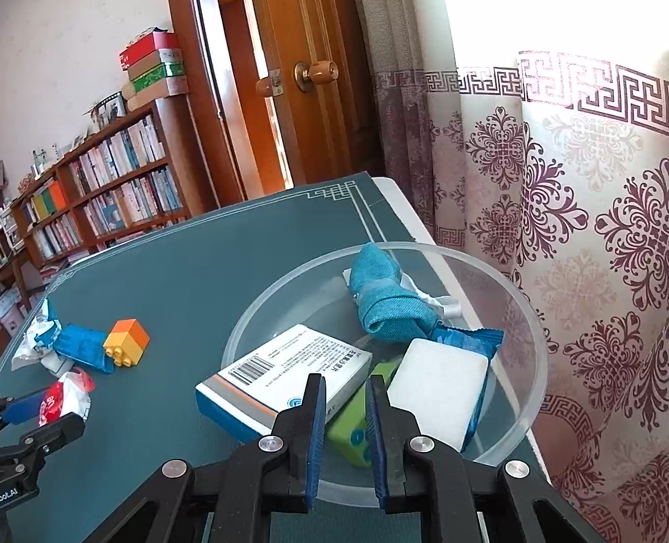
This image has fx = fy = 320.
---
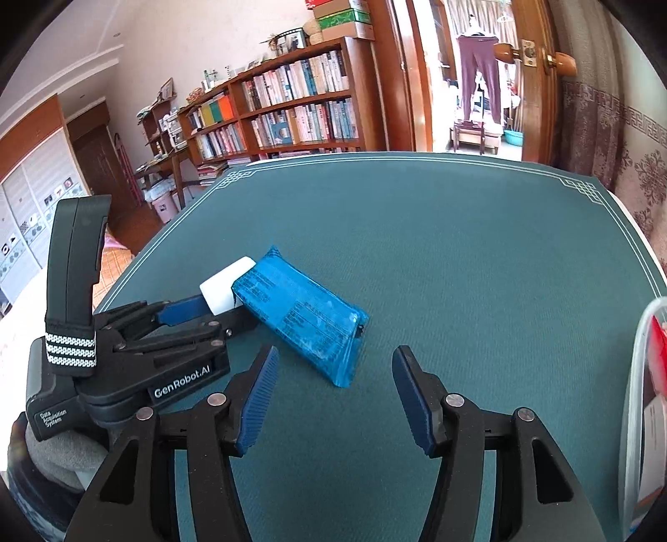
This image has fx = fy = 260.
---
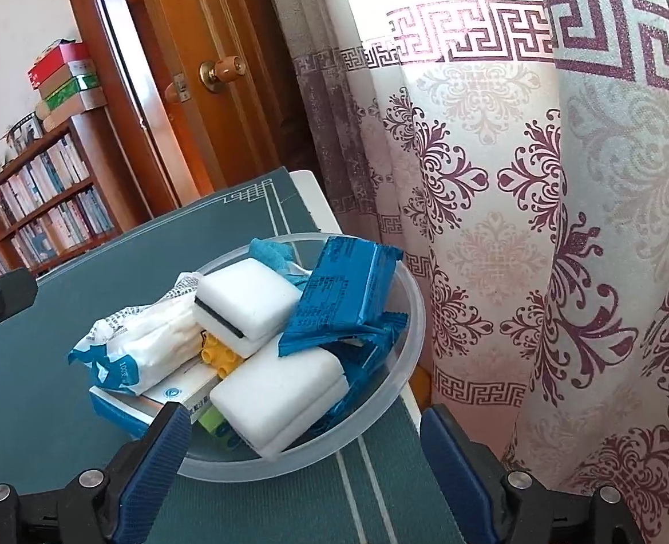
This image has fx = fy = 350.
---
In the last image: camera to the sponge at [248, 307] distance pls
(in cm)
The depth is 18.1 cm.
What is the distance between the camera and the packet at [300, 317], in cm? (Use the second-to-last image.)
It's about 15.6 cm away.
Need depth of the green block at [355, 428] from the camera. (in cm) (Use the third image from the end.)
About 16.0 cm.
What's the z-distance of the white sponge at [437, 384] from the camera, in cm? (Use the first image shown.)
Estimated at 14.3 cm.
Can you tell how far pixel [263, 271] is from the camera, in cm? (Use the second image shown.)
About 17.0 cm from the camera.
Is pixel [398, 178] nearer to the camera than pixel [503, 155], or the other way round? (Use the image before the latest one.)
Closer: pixel [398, 178]
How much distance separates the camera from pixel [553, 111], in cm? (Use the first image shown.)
The camera is 18.8 cm from pixel [553, 111].
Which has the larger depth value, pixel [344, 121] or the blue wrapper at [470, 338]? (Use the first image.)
The more distant is pixel [344, 121].
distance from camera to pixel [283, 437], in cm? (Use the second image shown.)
Around 13.2 cm.
